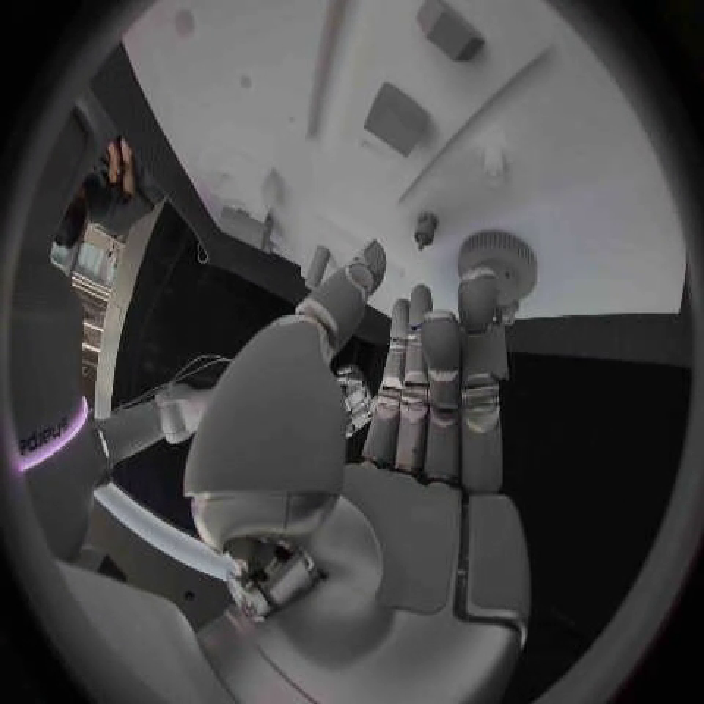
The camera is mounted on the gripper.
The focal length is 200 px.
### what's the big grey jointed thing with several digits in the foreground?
It's a robotic hand with a thumb and fingers.

### How much farther away does the spot at 294,231 sit than the spot at 426,229? Measure in cm. Round it. Number only.
9

### Report the point-to-point distance between the spot at 426,229 and the spot at 496,267. Measure in cm. Round it. Number only.
5

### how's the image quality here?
Dim, washed out and a bit soft, with fisheye distortion and dark corners.

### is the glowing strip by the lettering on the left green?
No, the glowing strip by the lettering is purple-pink.

